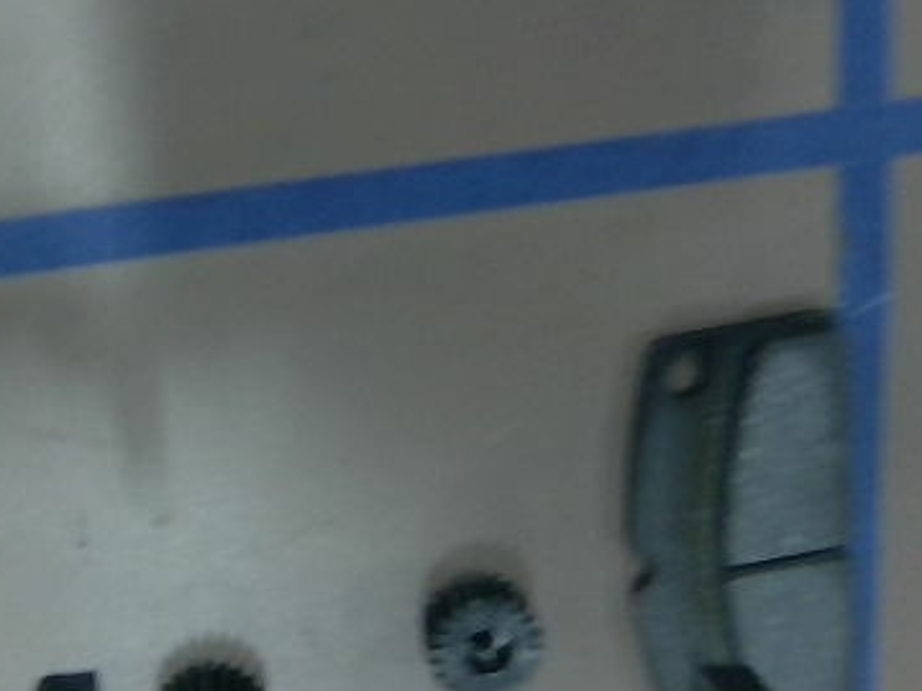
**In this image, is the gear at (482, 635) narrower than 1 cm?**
No

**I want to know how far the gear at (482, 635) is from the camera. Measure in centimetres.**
Approximately 22.6 cm

